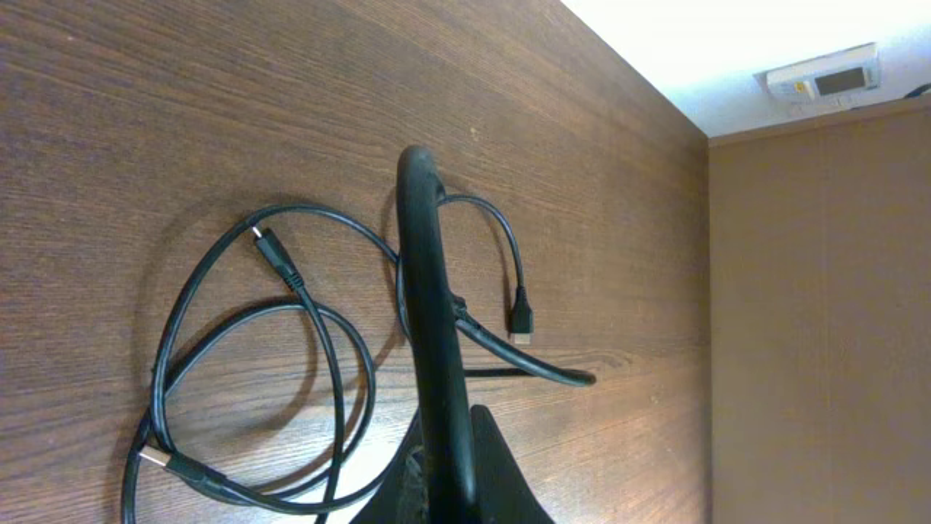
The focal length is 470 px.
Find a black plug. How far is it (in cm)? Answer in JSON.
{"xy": [269, 246], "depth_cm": 27.0}
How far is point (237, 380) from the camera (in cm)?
26.3
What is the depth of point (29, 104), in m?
0.203
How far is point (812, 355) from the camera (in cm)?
81.8
